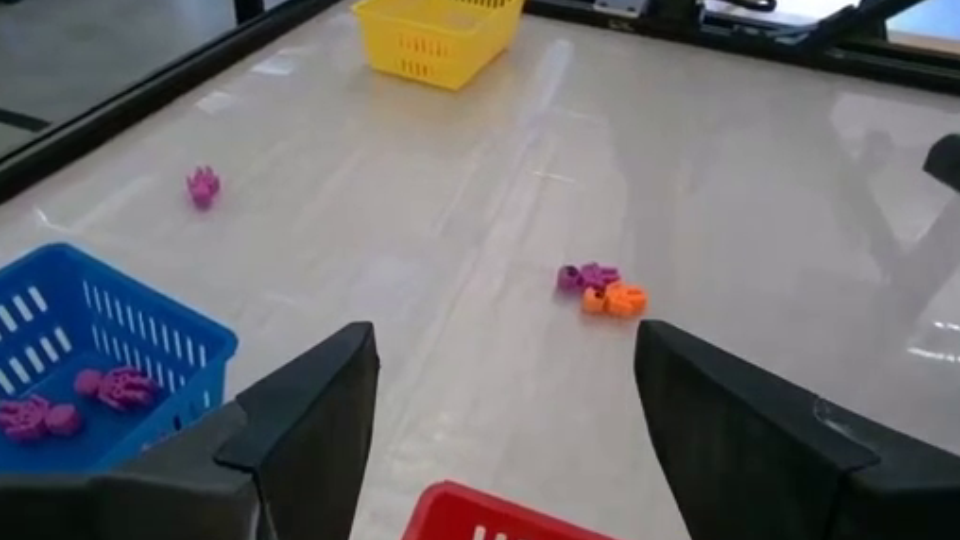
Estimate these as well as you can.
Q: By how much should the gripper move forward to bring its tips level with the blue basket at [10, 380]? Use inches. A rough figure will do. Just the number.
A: 6
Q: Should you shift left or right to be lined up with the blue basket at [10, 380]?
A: left
